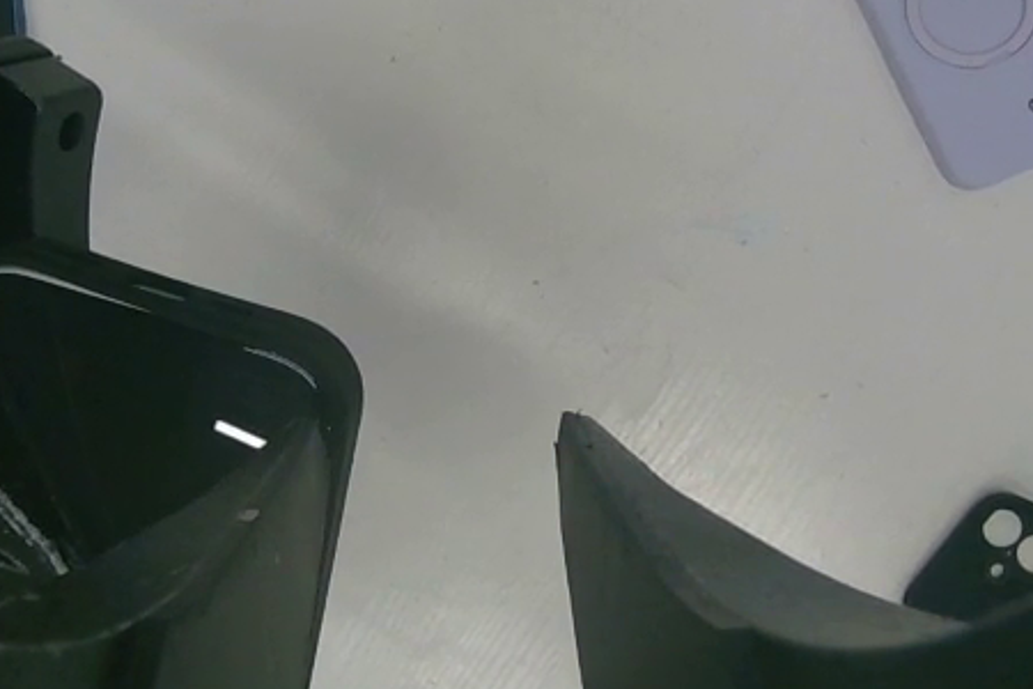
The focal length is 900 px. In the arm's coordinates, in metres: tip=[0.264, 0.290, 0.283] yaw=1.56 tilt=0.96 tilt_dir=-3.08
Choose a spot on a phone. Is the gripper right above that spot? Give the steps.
Phone: at (999, 74)
Where the gripper would land: (512, 408)
Offset right in the picture ≈ 0.216 m
Offset up in the picture ≈ 0.144 m
Picture right, in the arm's axes = (cos(yaw), sin(yaw)) = (cos(1.56), sin(1.56)) = (0.011, 1.000)
Picture up, in the arm's axes = (-sin(yaw), cos(yaw)) = (-1.000, 0.011)
Move = offset right × picture right + offset up × picture up = 0.216 × (0.011, 1.000) + 0.144 × (-1.000, 0.011) = (-0.142, 0.218) m
Goal = tip + move = (0.264, 0.290) + (-0.142, 0.218) = (0.122, 0.508) m
Length of the move = √((-0.142)² + 0.218²) = 0.260 m
Lined up (within 0.02 m)? 0.260 ≥ 0.02, so no
